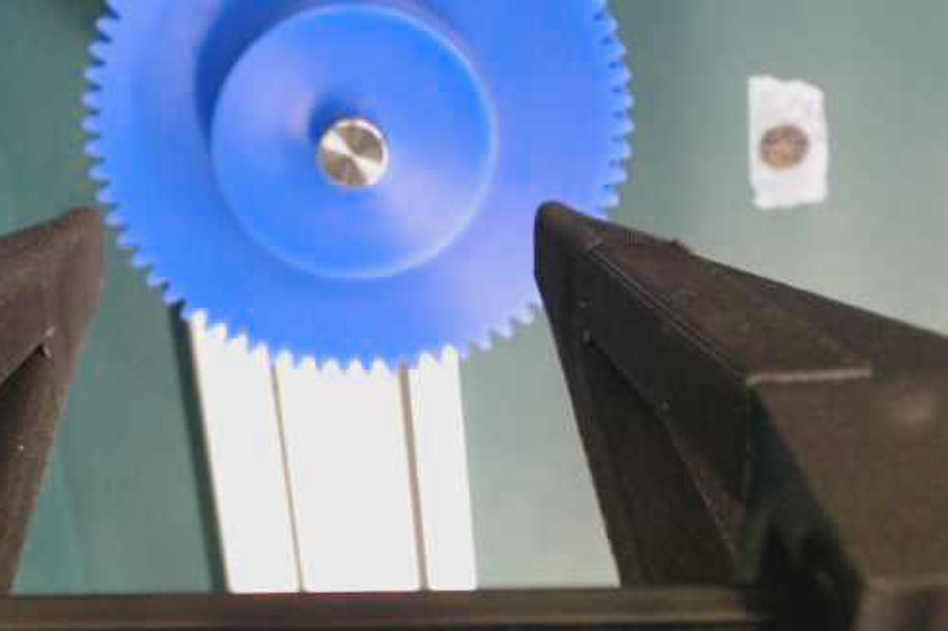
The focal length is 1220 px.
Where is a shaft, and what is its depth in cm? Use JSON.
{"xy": [350, 152], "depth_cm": 16.1}
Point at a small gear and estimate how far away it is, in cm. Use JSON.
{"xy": [358, 106], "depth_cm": 16.1}
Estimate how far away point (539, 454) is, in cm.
32.7
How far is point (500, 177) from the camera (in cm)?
17.0
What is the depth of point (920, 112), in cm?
29.6
